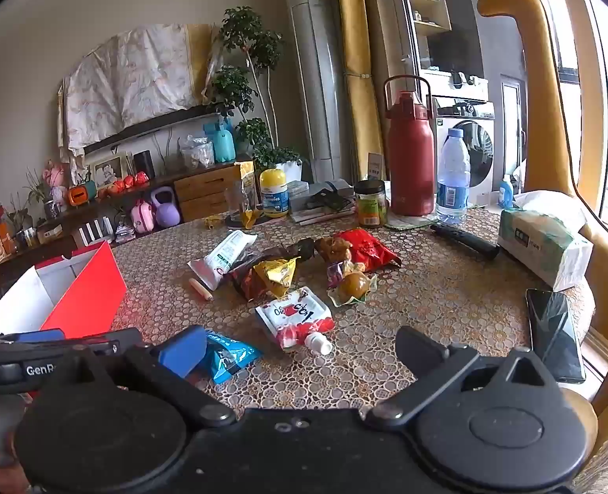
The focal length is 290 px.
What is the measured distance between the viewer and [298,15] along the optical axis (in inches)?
54.30

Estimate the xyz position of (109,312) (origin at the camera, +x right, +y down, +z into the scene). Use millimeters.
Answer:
(-313, 102, 389)

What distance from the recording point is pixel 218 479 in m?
0.037

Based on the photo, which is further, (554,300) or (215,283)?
(215,283)

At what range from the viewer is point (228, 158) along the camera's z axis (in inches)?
69.42

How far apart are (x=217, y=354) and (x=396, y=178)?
491 mm

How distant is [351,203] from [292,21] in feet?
4.965

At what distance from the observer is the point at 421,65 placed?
136.4 cm

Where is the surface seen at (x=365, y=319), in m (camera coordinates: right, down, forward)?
(0.073, 0.086, 0.337)

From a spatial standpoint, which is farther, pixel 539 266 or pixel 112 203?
pixel 112 203

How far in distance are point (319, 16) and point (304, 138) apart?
2.760ft

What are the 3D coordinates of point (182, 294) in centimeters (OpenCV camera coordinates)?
(-19.6, 7.5, 44.2)

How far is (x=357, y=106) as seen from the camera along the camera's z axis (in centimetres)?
154.3

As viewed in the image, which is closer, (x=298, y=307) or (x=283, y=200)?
(x=298, y=307)

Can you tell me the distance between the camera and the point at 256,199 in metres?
0.685

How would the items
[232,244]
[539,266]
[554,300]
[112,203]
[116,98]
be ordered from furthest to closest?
[112,203]
[116,98]
[232,244]
[539,266]
[554,300]

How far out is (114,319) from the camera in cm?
39.8

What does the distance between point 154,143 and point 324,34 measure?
4.386 feet

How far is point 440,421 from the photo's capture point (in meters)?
0.049

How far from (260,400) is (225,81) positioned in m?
1.760

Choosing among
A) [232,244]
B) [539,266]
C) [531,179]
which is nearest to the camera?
[539,266]

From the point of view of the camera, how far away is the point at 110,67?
1.371 metres

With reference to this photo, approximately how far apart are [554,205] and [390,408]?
459 mm
